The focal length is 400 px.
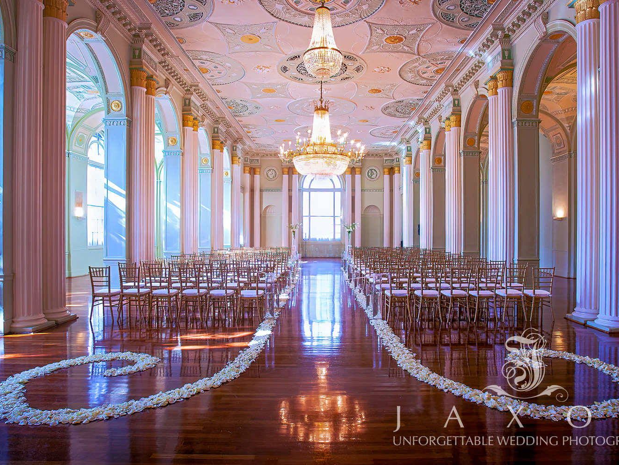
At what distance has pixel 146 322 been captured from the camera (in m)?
6.68

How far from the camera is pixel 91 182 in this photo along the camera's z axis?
16563 millimetres

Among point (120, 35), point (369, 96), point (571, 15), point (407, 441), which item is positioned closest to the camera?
point (407, 441)

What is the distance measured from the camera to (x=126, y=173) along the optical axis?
9.42 metres

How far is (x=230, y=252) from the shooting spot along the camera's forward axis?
46.8ft

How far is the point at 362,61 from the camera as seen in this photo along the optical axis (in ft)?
38.1

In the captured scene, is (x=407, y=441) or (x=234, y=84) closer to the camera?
(x=407, y=441)

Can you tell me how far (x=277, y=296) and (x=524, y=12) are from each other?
7897 mm

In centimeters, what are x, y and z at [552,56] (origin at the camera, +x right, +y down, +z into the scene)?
(515, -373, 832)

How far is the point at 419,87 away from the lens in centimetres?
1397

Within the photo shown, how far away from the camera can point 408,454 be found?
2.64 metres

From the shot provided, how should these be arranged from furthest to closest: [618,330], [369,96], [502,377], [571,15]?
[369,96] > [571,15] > [618,330] > [502,377]

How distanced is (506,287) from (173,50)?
10.0m

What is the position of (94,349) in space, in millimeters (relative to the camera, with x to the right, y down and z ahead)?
(-2696, 1469, 5108)

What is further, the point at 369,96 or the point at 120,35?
the point at 369,96

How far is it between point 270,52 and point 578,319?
9615 millimetres

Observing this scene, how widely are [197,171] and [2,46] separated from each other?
8.76m

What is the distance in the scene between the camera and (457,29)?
958cm

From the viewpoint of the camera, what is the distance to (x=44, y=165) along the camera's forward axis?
21.0ft

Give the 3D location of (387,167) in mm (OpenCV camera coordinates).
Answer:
(5090, -4193, 25690)

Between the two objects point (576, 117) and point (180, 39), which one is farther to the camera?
point (576, 117)

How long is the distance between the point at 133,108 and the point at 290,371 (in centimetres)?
789

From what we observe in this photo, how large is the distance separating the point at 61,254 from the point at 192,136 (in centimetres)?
762
